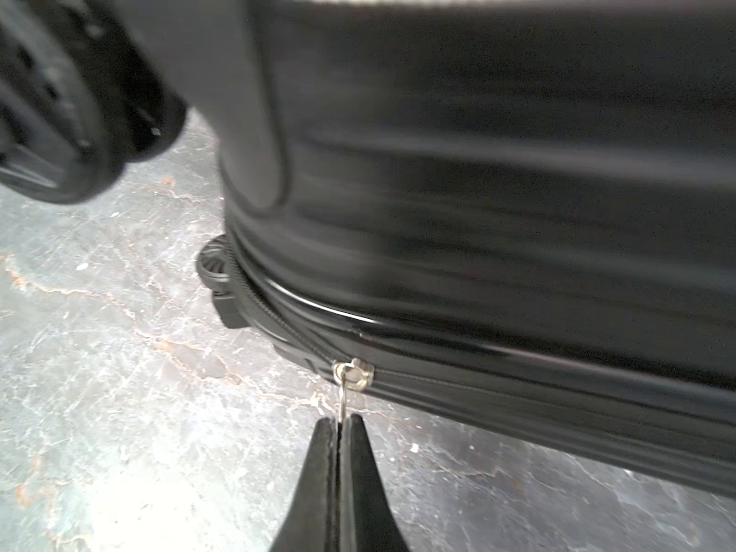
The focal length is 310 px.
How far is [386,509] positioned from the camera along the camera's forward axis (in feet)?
0.21

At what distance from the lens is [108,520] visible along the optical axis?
16.3cm

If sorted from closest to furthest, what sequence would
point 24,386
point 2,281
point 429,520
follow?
point 429,520 < point 24,386 < point 2,281

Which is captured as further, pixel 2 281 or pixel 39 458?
pixel 2 281

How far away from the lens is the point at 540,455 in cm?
18.7

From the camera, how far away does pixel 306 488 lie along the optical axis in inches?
2.65

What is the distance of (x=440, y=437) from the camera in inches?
7.48

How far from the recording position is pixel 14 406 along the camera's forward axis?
7.54 inches

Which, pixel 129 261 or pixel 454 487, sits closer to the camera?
pixel 454 487

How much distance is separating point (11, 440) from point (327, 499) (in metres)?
0.26

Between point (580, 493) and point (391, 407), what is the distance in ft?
0.34

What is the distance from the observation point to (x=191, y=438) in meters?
0.19

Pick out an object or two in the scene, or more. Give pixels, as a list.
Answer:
- slider (354, 372)

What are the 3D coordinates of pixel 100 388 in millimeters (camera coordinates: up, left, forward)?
(-73, 188, 200)

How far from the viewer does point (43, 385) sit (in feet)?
0.65

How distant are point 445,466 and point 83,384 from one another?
0.25 metres

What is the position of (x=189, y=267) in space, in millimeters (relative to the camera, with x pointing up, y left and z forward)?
(7, 156, 256)

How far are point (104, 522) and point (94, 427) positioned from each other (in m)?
0.05
